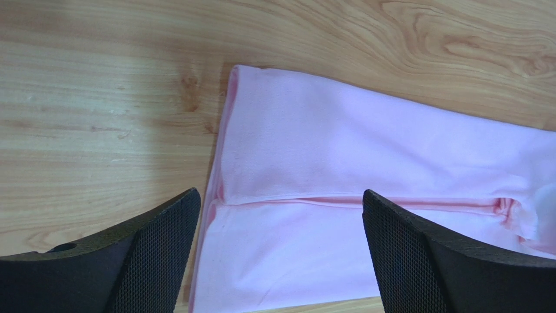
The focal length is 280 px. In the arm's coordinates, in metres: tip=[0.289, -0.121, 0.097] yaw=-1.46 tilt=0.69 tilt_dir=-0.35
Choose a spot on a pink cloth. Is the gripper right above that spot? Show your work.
Pink cloth: pixel (323, 139)
Going straight down, the gripper lands at: (242, 155)
Gap right in the image ≈ 0.072 m
Gap up in the image ≈ 0.009 m
Image right, in the arm's axes = (cos(yaw), sin(yaw)) = (cos(-1.46), sin(-1.46)) = (0.111, -0.994)
Image up, in the arm's axes = (-sin(yaw), cos(yaw)) = (0.994, 0.111)
Move = gap right × image right + gap up × image up = 0.072 × (0.111, -0.994) + 0.009 × (0.994, 0.111) = (0.017, -0.071) m
Target = tip + move = (0.289, -0.121) + (0.017, -0.071) = (0.306, -0.192) m
Distance to move = √(0.017² + (-0.071)²) = 0.073 m
Lined up (within 0.02 m)? 0.073 ≥ 0.02, so no
